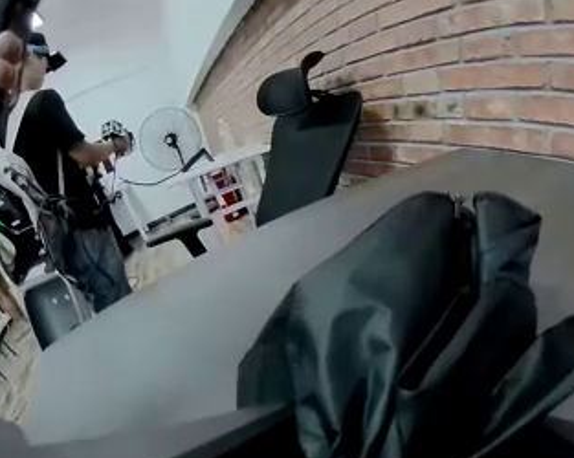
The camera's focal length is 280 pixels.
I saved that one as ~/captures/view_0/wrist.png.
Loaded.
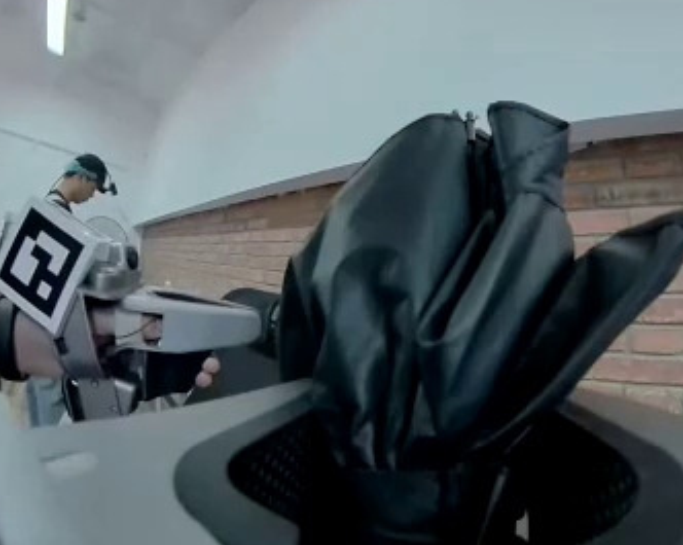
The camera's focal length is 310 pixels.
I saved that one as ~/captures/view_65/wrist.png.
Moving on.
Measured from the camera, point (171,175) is 232.9cm away.
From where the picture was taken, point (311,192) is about 117.2cm away.
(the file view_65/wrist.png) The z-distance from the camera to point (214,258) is 180.0cm.
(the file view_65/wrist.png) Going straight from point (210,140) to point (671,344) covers 213.2cm.
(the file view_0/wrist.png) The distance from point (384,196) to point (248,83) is 155.2cm.
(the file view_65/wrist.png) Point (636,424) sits 5.2cm from the camera.
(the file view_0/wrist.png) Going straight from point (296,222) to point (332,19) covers 75.0cm.
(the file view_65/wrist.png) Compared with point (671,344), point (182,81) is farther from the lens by 249.1cm.
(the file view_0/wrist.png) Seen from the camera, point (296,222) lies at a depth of 37.6cm.
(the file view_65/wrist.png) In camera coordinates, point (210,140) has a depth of 173.5cm.
